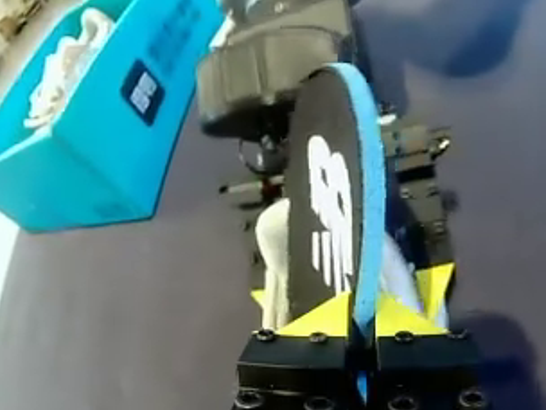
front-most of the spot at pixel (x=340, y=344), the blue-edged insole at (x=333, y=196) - the spot at pixel (x=340, y=344)
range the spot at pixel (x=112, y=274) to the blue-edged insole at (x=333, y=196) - 32.4 cm
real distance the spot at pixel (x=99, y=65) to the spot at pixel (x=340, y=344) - 33.6 cm
